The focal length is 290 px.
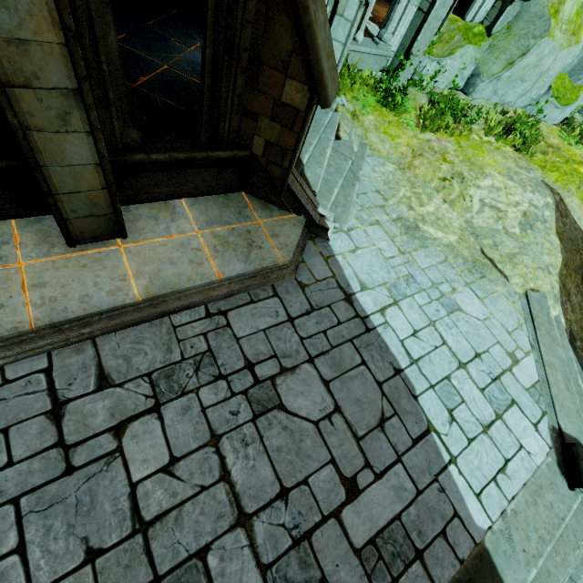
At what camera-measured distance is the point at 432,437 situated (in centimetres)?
442

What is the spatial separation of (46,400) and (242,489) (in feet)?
8.01

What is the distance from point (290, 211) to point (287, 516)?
15.3ft

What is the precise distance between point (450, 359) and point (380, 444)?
222 centimetres

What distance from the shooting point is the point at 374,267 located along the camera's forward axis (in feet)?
19.5

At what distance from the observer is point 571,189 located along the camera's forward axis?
29.6 feet

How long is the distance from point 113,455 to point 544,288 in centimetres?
932

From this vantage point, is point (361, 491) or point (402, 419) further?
point (402, 419)

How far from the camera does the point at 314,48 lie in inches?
138

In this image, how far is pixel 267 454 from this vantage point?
144 inches

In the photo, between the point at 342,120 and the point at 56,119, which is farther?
the point at 342,120

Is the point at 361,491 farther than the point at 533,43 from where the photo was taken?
No

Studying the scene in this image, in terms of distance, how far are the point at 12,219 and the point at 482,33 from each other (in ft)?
45.2

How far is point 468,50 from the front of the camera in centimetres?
962

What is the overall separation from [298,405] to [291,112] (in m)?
4.19

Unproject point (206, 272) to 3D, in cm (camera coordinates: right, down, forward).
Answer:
(-128, -28, 438)

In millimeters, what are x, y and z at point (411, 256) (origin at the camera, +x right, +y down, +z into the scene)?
(2658, -778, 6469)

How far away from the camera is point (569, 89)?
35.8ft

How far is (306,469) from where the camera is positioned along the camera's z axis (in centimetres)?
370

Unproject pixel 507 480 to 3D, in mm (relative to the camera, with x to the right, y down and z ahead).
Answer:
(3291, 2875, 4434)

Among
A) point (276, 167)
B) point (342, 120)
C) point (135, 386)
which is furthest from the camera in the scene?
point (342, 120)

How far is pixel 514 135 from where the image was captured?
962cm

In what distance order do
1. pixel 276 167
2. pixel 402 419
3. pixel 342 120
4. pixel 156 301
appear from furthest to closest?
pixel 342 120 > pixel 276 167 > pixel 402 419 > pixel 156 301
